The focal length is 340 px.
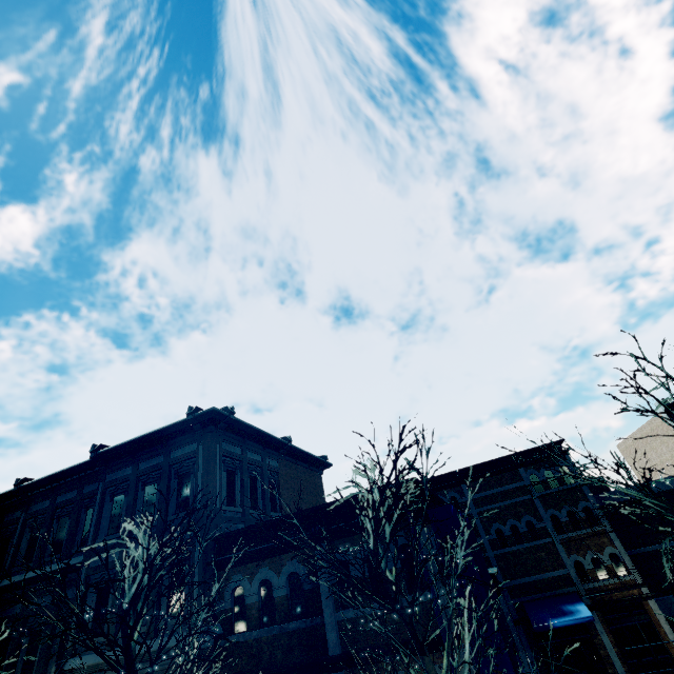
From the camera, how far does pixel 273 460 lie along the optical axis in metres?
17.0

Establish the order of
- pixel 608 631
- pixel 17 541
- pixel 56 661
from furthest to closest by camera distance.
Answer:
pixel 608 631 > pixel 17 541 > pixel 56 661

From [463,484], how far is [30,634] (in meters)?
23.4

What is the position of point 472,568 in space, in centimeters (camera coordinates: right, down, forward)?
(346, 591, 862)

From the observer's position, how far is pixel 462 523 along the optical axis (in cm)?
682

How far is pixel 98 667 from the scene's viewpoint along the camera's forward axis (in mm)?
10289

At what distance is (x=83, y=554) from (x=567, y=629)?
24.8 metres

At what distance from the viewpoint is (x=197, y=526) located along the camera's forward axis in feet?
37.8

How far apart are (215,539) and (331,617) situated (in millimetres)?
4498

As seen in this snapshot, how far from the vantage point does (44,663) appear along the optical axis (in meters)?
11.5

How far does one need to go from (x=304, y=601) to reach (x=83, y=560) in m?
8.97

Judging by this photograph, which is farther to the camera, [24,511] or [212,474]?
[24,511]

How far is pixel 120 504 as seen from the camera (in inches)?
528

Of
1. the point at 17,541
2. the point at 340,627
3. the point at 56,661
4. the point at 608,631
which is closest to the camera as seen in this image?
the point at 340,627

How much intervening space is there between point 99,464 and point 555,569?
25.4 metres

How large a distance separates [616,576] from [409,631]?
21.5m

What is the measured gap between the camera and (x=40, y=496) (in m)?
15.5

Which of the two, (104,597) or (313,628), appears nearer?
(313,628)

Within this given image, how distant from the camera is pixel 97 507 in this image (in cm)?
1358

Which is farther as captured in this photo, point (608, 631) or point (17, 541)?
point (608, 631)

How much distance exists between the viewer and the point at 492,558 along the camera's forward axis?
21.4m

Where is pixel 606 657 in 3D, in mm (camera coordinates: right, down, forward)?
(14247, 16979, 17844)

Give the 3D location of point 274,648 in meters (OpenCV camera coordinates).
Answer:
(-1.74, 8.65, 9.37)
